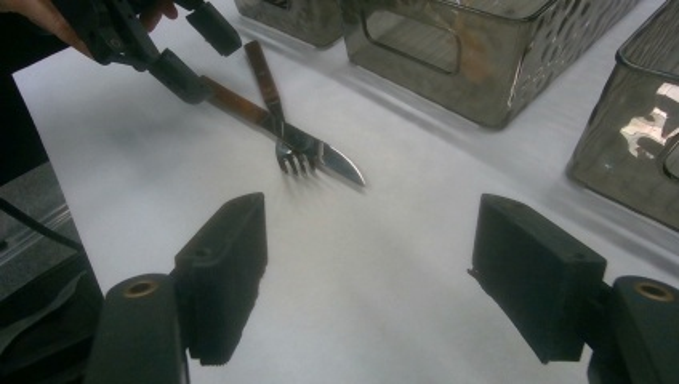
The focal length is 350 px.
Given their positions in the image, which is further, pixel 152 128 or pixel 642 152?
pixel 152 128

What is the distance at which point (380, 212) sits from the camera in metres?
0.208

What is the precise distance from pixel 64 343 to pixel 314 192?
0.233m

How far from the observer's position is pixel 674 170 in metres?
0.150

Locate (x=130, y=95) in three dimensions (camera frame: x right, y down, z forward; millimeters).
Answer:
(-203, -96, 338)

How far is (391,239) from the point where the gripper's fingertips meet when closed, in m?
0.089

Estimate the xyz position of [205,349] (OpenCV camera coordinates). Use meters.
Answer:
(-0.027, 0.032, 0.070)

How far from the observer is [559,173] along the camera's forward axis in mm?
201

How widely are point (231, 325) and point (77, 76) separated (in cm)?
43.4

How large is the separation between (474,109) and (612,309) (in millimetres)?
182

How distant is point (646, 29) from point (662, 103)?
37 mm

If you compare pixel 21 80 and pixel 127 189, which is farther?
pixel 21 80

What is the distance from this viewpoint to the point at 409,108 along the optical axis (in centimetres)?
25.6

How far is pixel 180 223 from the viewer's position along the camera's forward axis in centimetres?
23.2

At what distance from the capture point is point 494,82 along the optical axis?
200 mm

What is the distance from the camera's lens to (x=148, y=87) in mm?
340

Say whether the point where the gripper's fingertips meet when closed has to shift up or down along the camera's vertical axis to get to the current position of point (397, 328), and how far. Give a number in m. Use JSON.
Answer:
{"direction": "down", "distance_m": 0.057}

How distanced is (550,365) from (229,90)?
0.288m

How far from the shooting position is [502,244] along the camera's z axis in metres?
0.087

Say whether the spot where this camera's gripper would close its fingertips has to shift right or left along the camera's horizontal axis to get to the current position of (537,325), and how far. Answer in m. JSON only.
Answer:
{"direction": "right", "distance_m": 0.034}

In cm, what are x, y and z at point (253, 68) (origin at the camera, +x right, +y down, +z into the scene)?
(-7.6, -11.3, 31.2)

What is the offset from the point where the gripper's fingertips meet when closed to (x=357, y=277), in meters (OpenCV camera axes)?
(0.002, 0.037, 0.075)

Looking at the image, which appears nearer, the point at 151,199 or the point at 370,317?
the point at 370,317

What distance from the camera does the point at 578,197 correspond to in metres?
0.190

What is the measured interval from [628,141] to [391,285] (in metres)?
0.129

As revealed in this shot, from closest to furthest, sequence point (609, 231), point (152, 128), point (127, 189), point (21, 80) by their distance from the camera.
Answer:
point (609, 231), point (127, 189), point (152, 128), point (21, 80)

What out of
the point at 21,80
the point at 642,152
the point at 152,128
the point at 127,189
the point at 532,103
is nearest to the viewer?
the point at 642,152
